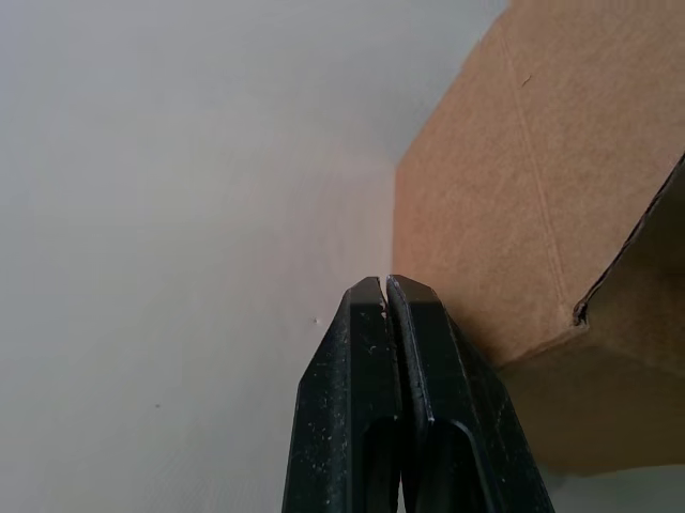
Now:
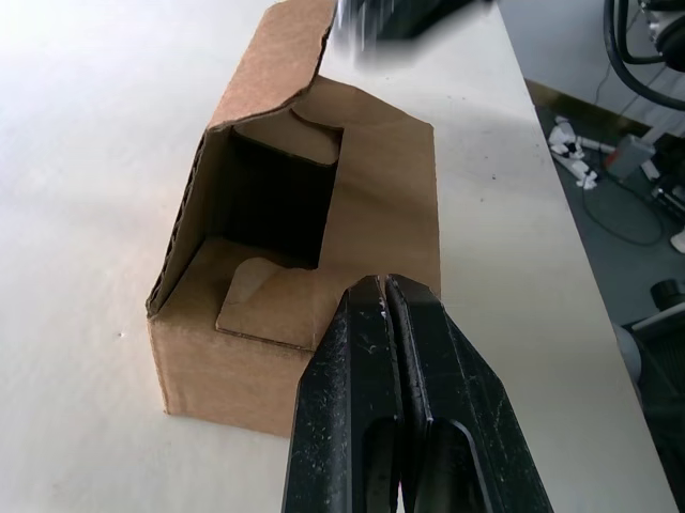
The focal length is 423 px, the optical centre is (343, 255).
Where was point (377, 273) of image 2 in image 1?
moved
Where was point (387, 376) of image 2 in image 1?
on the gripper
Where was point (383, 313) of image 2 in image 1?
on the gripper
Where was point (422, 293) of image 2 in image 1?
on the gripper
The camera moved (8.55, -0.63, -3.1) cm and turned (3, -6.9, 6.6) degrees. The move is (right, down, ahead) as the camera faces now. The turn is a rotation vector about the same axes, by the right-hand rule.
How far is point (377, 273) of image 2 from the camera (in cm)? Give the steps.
Same point in image 1: it moved, so can't triangulate
Depth ≈ 10.9 cm
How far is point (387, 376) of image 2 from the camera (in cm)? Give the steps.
Same point in image 1: it moves with the camera, so can't triangulate
Depth ≈ 6.2 cm
